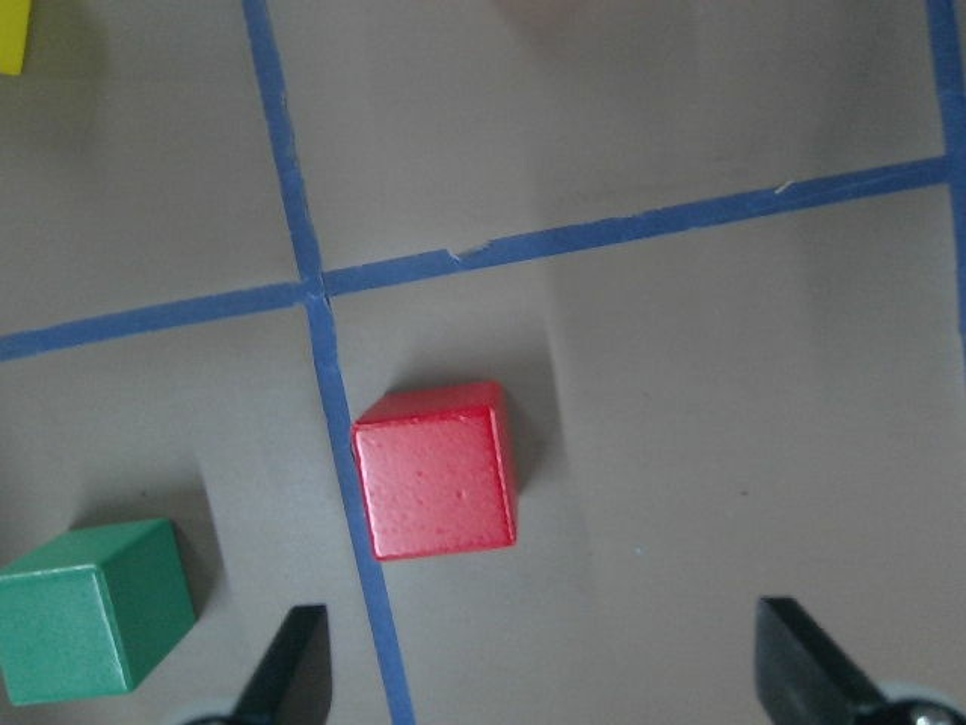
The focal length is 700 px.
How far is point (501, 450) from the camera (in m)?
0.234
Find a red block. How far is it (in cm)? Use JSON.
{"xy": [433, 461], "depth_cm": 23.0}
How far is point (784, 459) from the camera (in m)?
0.271
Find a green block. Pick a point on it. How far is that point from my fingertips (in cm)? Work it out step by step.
Where the fingertips would meet: pixel (537, 615), depth ≈ 16.0 cm
Green block: pixel (95, 604), depth ≈ 24.3 cm
Ahead = object depth − fingertip depth = 24.3 − 16.0 = 8.3 cm
Right of the fingertips ≈ -14.8 cm
Down from the fingertips ≈ 2.7 cm
Distance = √(ahead² + right² + down²) = √(8.3² + (-14.8)² + 2.7²) = 17.2 cm
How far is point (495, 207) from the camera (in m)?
0.265
